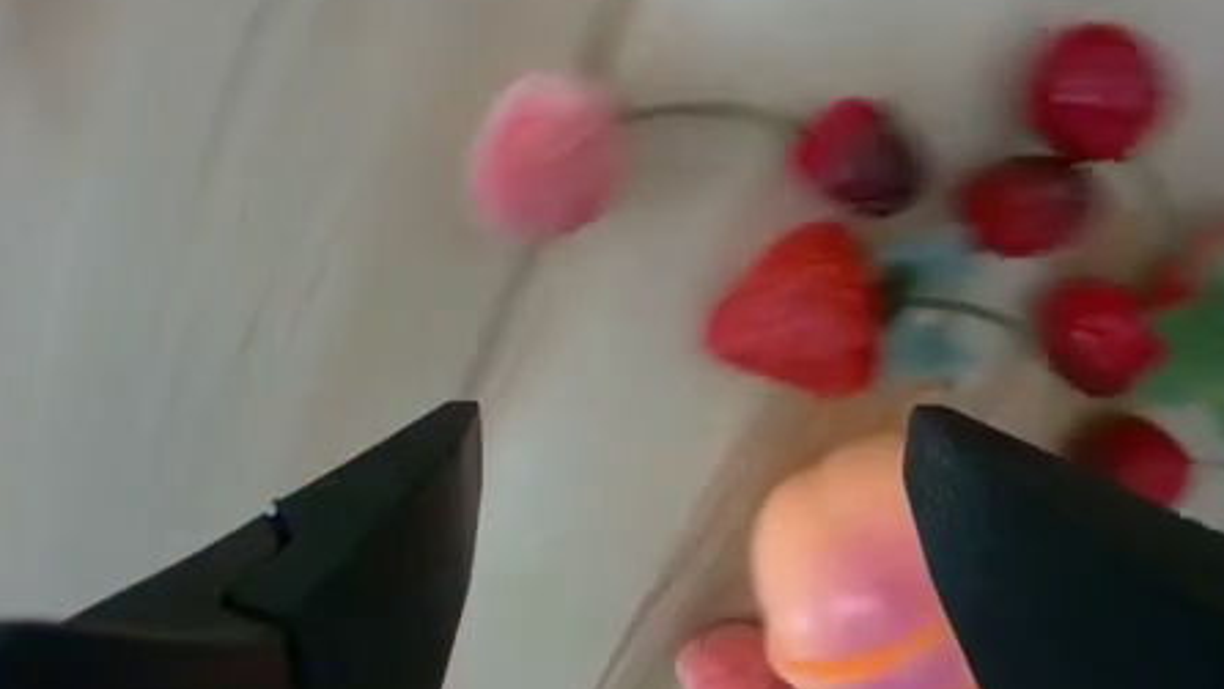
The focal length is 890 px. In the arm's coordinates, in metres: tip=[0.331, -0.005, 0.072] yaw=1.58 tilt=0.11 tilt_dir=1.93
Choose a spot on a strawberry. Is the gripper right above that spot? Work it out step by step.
Strawberry: at (794, 328)
Where the gripper would land: (632, 270)
Offset right in the image ≈ 0.028 m
Offset up in the image ≈ -0.006 m
Image right, in the arm's axes = (cos(yaw), sin(yaw)) = (cos(1.58), sin(1.58)) = (-0.009, 1.000)
Image up, in the arm's axes = (-sin(yaw), cos(yaw)) = (-1.000, -0.009)
Move = offset right × image right + offset up × image up = 0.028 × (-0.009, 1.000) + (-0.006) × (-1.000, -0.009) = (0.006, 0.028) m
Goal = tip + move = (0.331, -0.005) + (0.006, 0.028) = (0.337, 0.023) m
Length of the move = √(0.006² + 0.028²) = 0.029 m
Lined up (within 0.02 m)? 0.029 ≥ 0.02, so no
